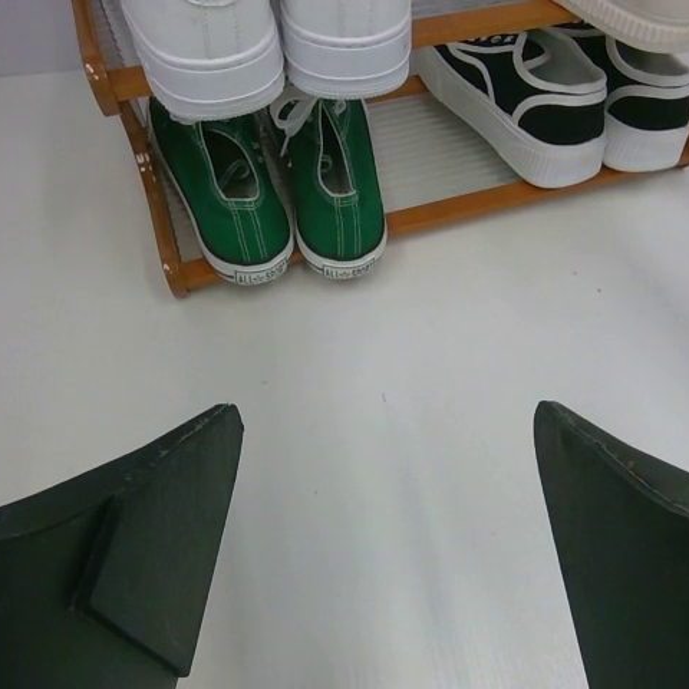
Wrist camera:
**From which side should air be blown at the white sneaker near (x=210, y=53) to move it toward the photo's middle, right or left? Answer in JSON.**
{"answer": "left"}

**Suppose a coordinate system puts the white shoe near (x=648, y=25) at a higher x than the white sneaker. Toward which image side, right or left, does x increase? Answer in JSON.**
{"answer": "right"}

